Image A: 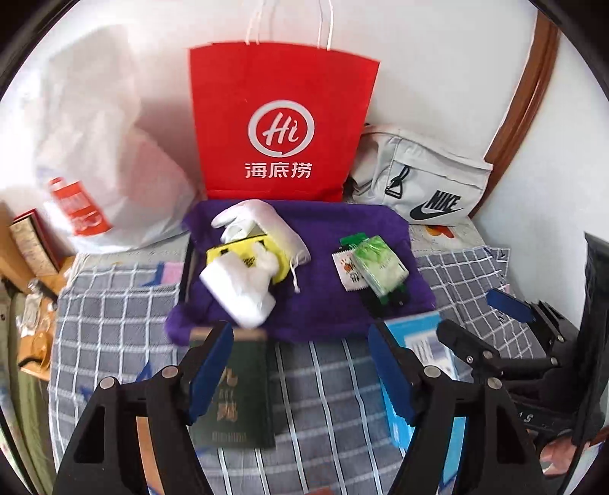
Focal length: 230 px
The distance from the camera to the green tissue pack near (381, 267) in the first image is 30.7 centimetres.
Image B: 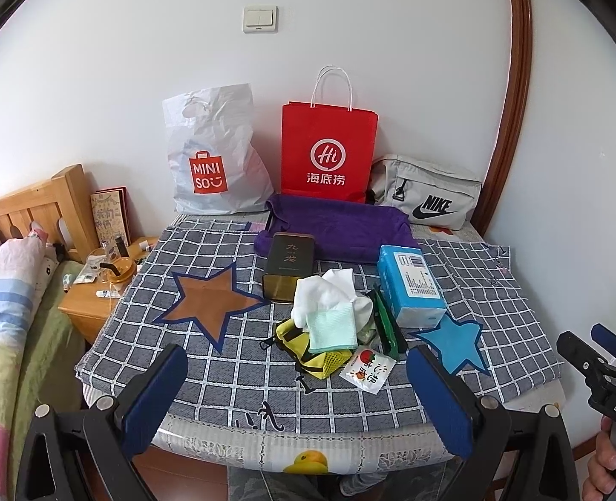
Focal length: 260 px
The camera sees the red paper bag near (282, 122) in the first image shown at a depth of 25.4 centimetres.
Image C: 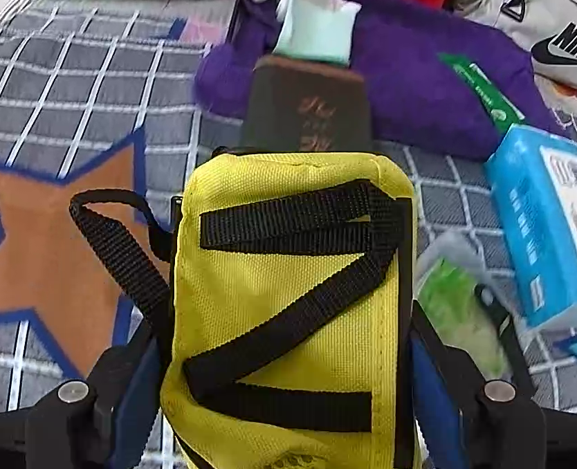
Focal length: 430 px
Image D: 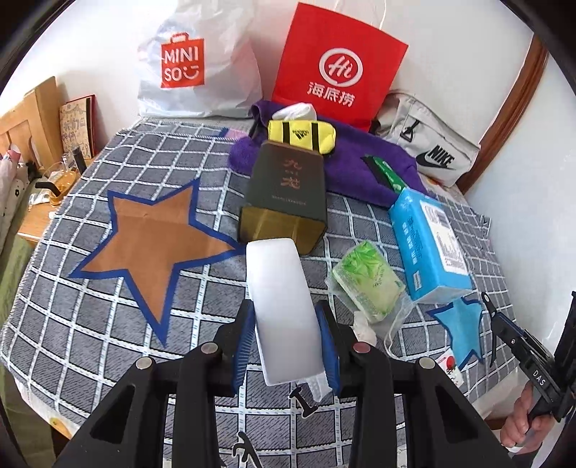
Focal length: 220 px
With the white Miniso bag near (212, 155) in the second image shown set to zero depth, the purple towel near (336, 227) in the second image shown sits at 11.8 centimetres.
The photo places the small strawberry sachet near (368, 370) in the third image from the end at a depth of 33.5 centimetres.
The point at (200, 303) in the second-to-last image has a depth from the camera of 10.6 centimetres.
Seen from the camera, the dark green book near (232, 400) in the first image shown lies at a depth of 17.5 centimetres.
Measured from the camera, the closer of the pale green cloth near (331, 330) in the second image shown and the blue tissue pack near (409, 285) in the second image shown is the pale green cloth.
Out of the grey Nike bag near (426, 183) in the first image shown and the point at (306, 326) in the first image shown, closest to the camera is the point at (306, 326) in the first image shown.
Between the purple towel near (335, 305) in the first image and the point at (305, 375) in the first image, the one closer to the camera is the point at (305, 375) in the first image.
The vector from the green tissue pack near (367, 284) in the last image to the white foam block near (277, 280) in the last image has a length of 12.5 centimetres.
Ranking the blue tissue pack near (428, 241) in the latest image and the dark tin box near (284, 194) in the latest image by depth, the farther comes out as the blue tissue pack.
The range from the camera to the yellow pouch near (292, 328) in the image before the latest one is 10.1 centimetres.
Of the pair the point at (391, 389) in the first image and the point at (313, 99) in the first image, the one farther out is the point at (313, 99) in the first image.
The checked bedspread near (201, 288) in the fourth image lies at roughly 19.1 centimetres from the camera.
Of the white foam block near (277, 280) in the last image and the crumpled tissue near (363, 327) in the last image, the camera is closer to the white foam block.
